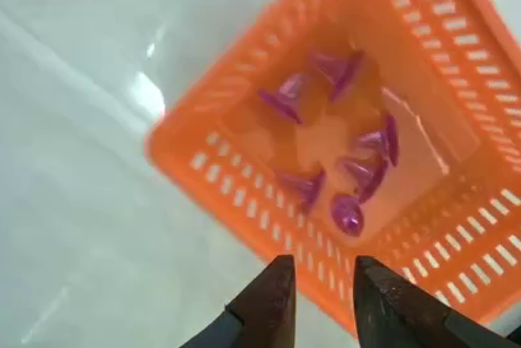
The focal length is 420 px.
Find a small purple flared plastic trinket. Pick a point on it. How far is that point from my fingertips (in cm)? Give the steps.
Where the fingertips would meet: pixel (334, 280), depth: about 10.9 cm
Small purple flared plastic trinket: pixel (345, 210), depth: about 21.1 cm
Forward = object depth - fingertip depth = 21.1 - 10.9 = 10.2 cm
Right of the fingertips: about 1.6 cm
Down from the fingertips: about -1.8 cm
Straight-line distance = sqrt(forward^2 + right^2 + down^2) = sqrt(10.2^2 + 1.6^2 + (-1.8)^2) = 10.5 cm
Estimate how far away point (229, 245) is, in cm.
21.7
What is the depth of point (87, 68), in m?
0.178
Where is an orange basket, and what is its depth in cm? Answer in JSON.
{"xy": [491, 207], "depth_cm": 20.9}
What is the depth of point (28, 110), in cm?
18.2
